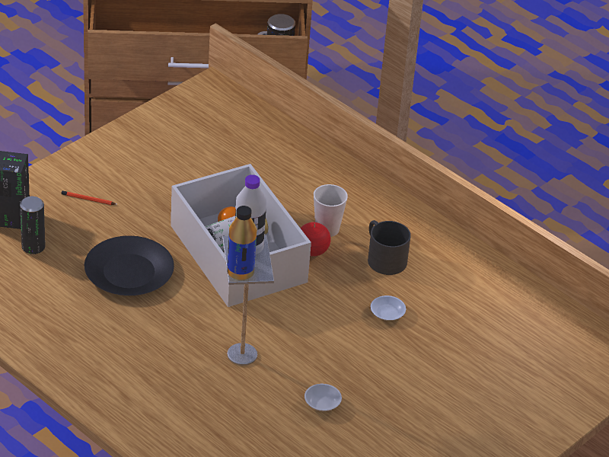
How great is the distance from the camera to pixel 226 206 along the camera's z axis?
4.683 metres

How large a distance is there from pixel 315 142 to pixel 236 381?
0.848 meters

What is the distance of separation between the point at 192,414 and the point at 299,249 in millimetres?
478

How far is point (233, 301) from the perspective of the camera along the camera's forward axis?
4448 millimetres

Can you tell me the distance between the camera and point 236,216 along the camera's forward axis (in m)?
4.119

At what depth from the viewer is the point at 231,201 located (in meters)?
4.681

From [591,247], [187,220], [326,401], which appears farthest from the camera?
[591,247]

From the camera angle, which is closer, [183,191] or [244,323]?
[244,323]

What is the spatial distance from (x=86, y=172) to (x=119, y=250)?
29.8 cm

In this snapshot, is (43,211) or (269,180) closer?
(43,211)

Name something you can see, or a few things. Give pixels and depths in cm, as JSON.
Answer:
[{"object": "bowl", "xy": [387, 308], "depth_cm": 447.6}, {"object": "mug", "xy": [388, 247], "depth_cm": 451.1}]

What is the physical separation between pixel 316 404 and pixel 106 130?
3.380 feet

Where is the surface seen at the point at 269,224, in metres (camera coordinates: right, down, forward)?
(-0.079, -0.010, 4.618)

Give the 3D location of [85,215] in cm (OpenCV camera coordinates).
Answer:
(-50.6, -2.9, 465.4)

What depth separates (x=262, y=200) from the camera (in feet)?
13.412

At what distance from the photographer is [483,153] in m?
6.240

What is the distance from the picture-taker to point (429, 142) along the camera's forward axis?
6.264 m

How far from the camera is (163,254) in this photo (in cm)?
454.6
